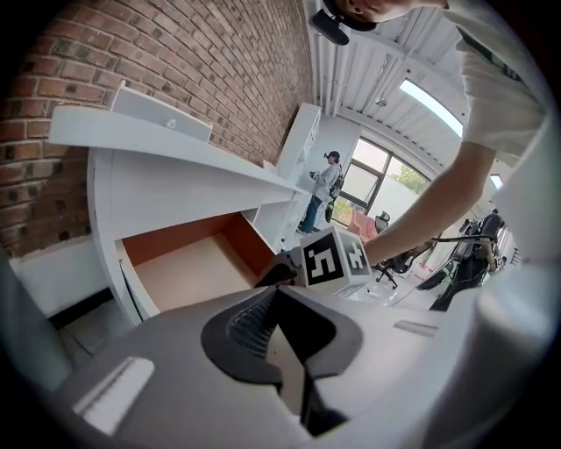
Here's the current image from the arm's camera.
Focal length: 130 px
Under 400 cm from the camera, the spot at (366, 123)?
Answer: yes
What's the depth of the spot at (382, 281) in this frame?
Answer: 212.5 cm
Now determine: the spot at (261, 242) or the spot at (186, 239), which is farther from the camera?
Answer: the spot at (261, 242)
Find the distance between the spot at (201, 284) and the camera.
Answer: 24.5 cm
